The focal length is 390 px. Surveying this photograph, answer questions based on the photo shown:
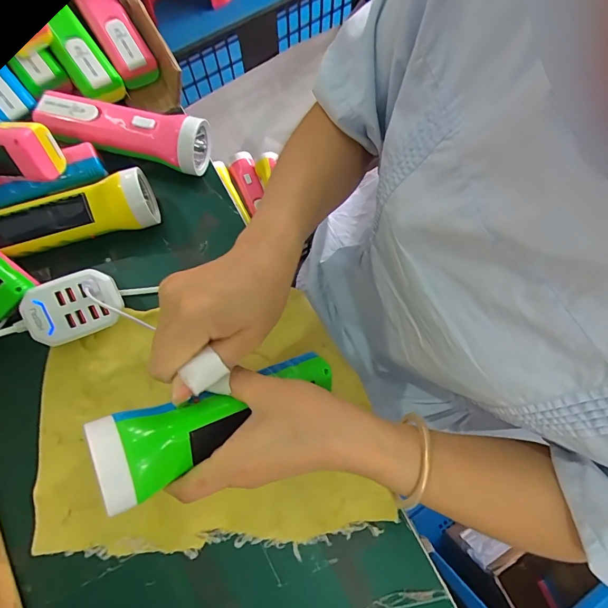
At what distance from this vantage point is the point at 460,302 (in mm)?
247

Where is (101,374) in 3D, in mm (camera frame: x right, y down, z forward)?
(-179, 62, 342)

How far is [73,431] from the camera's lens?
329mm

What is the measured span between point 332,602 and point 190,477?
0.18m

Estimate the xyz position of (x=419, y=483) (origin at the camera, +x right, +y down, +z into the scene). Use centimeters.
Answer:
(7.3, 11.3, 24.4)

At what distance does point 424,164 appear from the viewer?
0.25 meters

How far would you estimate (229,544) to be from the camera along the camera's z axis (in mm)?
311

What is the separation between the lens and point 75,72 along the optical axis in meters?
0.40

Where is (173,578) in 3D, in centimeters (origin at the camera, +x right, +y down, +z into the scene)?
(-10.2, 21.6, 30.4)

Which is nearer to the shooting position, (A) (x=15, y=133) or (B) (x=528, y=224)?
(B) (x=528, y=224)

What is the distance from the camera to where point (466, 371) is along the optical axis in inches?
10.41

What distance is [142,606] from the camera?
0.30 m

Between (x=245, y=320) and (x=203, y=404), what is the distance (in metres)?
0.06

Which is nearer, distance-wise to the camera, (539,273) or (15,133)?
(539,273)

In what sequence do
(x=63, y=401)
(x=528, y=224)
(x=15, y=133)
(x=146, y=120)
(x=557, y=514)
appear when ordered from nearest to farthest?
(x=528, y=224) < (x=557, y=514) < (x=15, y=133) < (x=63, y=401) < (x=146, y=120)

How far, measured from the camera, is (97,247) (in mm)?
375

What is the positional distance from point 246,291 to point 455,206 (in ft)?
0.43

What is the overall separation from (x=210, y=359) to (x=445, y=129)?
192mm

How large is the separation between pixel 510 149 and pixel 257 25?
2.464 ft

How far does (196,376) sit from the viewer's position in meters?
0.22

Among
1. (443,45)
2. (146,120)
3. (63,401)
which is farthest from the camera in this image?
(146,120)

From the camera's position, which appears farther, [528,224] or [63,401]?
[63,401]

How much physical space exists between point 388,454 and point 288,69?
90.1 centimetres
